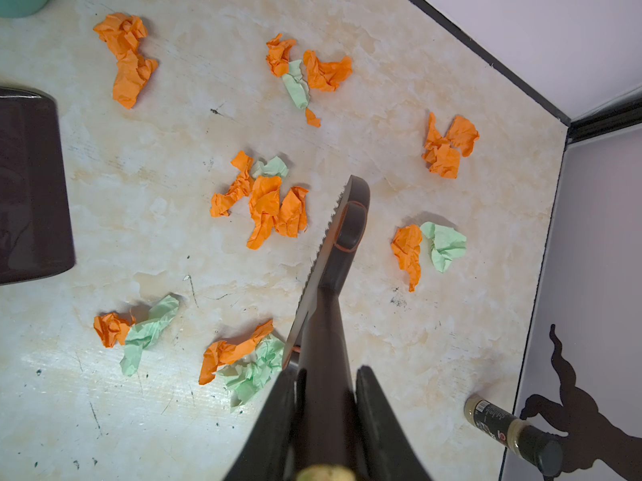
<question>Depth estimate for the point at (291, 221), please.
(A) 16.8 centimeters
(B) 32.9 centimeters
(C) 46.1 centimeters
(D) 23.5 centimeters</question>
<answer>(B)</answer>
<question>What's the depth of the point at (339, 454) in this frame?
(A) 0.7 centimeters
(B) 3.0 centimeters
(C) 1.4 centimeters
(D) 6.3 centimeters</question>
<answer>(D)</answer>
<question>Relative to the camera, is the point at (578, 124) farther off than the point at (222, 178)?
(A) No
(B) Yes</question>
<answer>(B)</answer>
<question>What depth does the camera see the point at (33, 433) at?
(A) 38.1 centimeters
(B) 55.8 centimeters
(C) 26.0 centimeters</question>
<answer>(C)</answer>
